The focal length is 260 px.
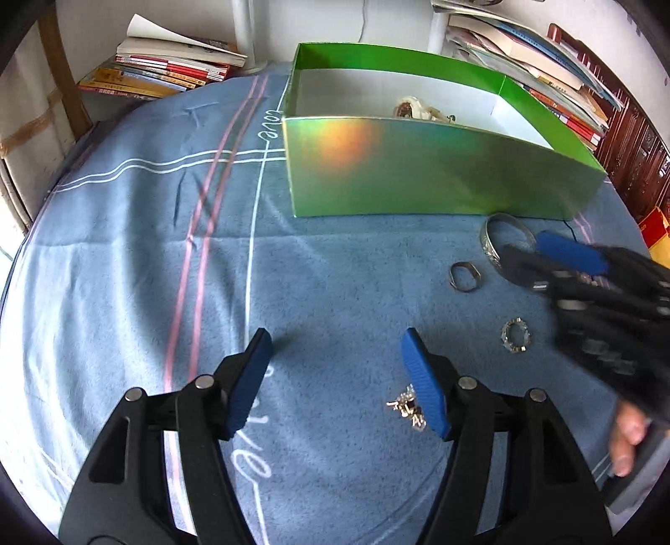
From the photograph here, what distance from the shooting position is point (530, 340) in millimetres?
126

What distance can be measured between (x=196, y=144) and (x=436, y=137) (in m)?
0.226

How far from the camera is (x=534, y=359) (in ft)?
0.391

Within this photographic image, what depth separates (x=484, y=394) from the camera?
0.217 feet

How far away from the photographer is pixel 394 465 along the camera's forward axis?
0.095 metres

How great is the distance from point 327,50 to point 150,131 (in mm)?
244

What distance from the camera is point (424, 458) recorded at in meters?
0.096

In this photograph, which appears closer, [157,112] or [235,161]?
[235,161]

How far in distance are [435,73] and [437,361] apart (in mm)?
317

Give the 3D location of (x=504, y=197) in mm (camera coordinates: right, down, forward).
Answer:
(124, -50, 153)

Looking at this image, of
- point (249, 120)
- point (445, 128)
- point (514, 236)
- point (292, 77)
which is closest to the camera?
point (445, 128)

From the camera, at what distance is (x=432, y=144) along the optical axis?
4.59 inches

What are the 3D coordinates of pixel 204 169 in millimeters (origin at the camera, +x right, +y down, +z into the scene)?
(-113, -83, 193)

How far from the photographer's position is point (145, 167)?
0.196 meters

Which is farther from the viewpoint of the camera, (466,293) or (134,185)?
(134,185)

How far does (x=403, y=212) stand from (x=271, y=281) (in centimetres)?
9.6

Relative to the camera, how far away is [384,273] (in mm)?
148
